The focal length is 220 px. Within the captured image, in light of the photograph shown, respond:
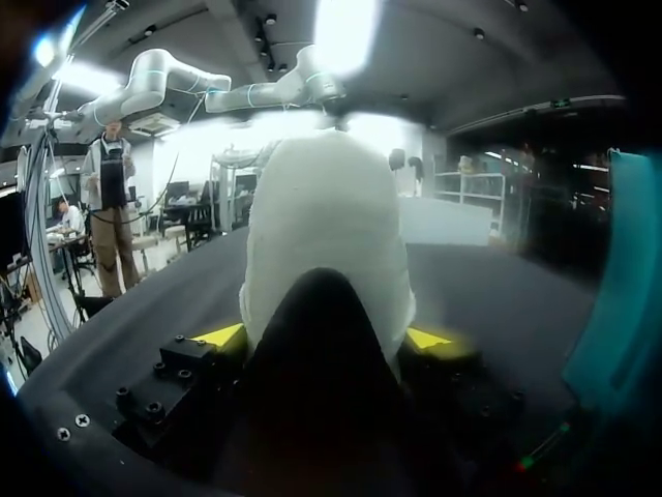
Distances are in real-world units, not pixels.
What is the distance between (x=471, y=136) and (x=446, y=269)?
17.410 ft

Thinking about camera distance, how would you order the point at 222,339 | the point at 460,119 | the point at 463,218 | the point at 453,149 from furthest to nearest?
1. the point at 453,149
2. the point at 460,119
3. the point at 463,218
4. the point at 222,339

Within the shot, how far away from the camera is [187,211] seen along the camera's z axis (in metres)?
1.821

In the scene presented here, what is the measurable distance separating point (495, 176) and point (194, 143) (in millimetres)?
5993

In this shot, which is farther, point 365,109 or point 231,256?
point 365,109

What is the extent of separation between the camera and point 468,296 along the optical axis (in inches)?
7.89

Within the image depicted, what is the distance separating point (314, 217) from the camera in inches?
2.99

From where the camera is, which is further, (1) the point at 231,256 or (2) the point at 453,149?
(2) the point at 453,149

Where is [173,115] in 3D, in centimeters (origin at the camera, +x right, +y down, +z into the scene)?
(-342.2, -308.1, 335.3)

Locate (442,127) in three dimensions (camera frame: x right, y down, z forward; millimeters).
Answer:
(2897, -3017, 4153)

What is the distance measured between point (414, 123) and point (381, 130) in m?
0.906

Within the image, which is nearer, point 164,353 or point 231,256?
point 164,353

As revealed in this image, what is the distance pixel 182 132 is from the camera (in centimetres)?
377.2

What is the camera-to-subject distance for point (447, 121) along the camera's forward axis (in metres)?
3.833

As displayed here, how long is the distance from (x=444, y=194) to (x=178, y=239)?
5214 millimetres

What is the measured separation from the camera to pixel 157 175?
12.932 feet

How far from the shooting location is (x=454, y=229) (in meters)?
0.434

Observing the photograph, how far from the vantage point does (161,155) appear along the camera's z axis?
384.6 cm

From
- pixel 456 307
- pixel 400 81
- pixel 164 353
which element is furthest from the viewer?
pixel 400 81

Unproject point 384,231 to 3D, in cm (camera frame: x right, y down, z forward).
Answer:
(2.3, -0.7, 8.0)

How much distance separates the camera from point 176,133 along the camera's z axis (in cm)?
375.1

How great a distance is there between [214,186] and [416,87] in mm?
4136

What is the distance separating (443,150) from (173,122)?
645.8 centimetres
